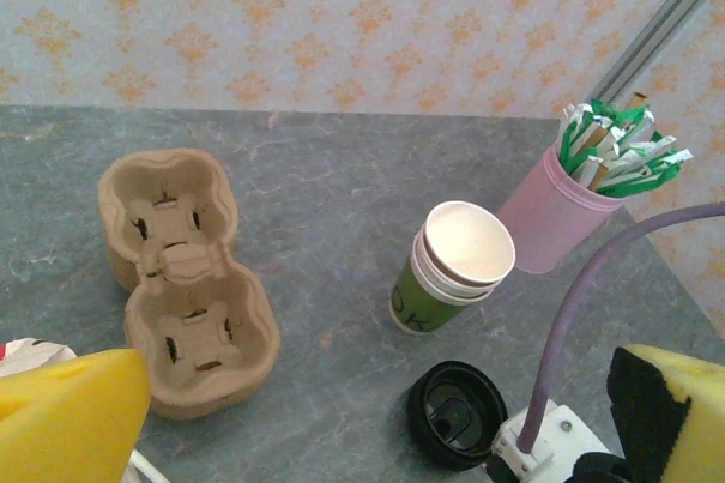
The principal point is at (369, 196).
Express the brown two-cup carrier's location in a fingertip-centered frame whose axes match the camera (x right, y down, z forward). Units: cm. -> (-15.0, 4.2, 28.6)
Estimate where the coffee is relative to the camera in 3D, returning x, y, z in cm with axes x right, y down, z forward. -> (6.2, 8.3, 42.3)
